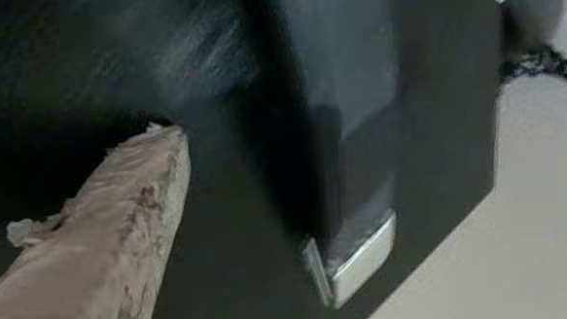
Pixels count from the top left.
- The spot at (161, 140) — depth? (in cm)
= 12.5
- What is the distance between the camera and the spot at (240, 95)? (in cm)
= 14.5
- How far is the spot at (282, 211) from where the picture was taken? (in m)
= 0.170
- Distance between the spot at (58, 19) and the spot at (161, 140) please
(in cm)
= 2.7
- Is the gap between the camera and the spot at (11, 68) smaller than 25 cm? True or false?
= True.
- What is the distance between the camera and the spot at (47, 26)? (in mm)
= 113
